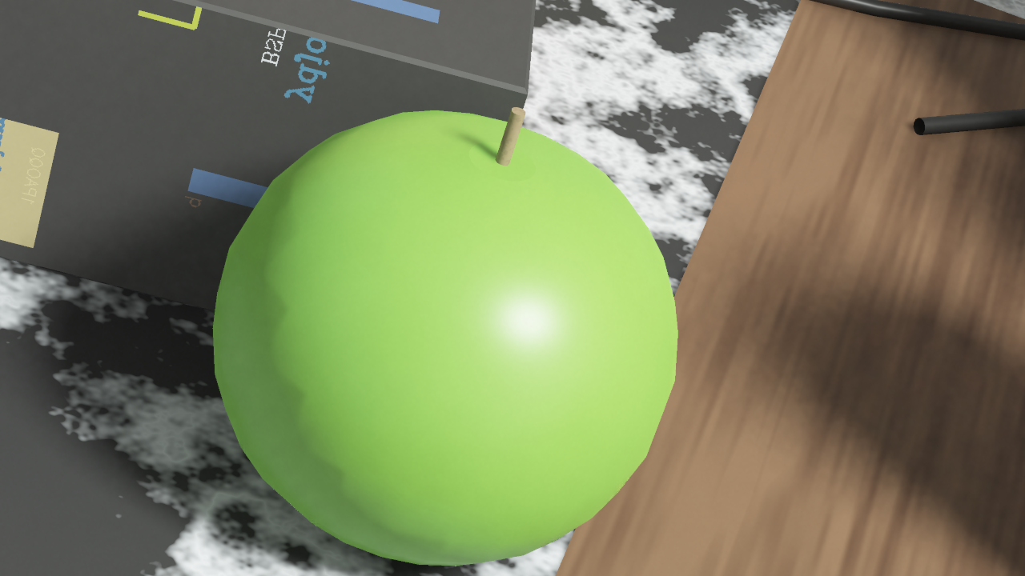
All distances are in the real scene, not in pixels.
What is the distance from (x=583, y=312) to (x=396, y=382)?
3.3cm

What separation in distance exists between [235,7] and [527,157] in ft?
0.229

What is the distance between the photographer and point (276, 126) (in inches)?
21.58

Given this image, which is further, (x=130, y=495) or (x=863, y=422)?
(x=863, y=422)

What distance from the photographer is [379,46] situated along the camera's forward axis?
21.26 inches

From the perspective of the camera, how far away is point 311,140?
54.9 cm

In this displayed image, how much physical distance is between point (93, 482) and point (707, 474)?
123 millimetres

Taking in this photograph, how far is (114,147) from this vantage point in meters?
0.552

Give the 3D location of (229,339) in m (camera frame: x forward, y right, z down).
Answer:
(0.500, -0.048, 0.009)

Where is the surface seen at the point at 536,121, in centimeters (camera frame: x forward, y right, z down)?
(66.7, 0.6, -3.8)

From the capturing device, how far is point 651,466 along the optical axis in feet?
1.868

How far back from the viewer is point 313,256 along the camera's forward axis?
1.597 ft

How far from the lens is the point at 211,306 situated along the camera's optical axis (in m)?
0.571

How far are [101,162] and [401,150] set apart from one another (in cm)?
8.2

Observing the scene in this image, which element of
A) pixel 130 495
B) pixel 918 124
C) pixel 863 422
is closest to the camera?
pixel 130 495

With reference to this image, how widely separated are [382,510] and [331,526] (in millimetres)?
15

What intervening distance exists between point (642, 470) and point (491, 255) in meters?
0.098

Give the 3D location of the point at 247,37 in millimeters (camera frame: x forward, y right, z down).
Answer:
(538, -48, -46)

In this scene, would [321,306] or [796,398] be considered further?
[796,398]

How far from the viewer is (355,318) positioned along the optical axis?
18.92 inches

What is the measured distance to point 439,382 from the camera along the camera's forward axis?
47.8cm

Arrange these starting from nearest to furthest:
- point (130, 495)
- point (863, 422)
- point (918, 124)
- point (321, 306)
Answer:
1. point (321, 306)
2. point (130, 495)
3. point (863, 422)
4. point (918, 124)

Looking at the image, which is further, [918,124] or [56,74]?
[918,124]
